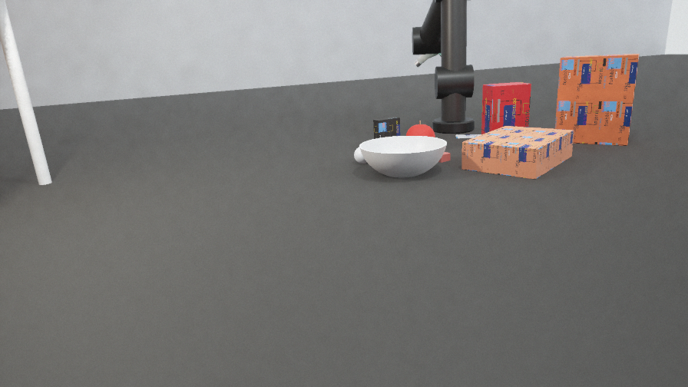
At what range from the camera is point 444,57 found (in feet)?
4.681

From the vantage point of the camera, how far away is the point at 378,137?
129.6cm

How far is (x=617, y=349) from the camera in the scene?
41.7 cm

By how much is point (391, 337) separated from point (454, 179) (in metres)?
0.572

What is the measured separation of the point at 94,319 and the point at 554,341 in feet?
1.607

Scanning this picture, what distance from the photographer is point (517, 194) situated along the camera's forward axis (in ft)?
2.783

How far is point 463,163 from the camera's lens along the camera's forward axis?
1.031m

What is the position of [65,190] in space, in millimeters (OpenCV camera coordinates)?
(-650, -8, 1076)

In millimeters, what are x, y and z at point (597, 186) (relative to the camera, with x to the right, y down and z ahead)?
(476, -12, 863)

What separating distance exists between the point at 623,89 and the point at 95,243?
1199 millimetres

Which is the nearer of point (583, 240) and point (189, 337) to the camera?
point (189, 337)

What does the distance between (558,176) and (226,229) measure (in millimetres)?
664

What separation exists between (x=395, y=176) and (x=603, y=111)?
595mm

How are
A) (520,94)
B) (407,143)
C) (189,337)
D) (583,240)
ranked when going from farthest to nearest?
(520,94) > (407,143) > (583,240) > (189,337)

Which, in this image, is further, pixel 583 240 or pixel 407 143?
pixel 407 143

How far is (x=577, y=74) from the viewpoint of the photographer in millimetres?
1172

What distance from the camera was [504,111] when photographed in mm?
1218

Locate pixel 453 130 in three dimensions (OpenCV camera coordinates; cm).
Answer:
(34.4, -19.6, 144.6)

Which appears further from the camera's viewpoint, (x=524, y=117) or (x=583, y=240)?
(x=524, y=117)

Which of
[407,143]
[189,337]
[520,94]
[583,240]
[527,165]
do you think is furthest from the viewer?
[520,94]

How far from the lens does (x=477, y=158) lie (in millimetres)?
1004

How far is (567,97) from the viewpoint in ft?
3.936

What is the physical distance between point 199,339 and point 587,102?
3.651 ft
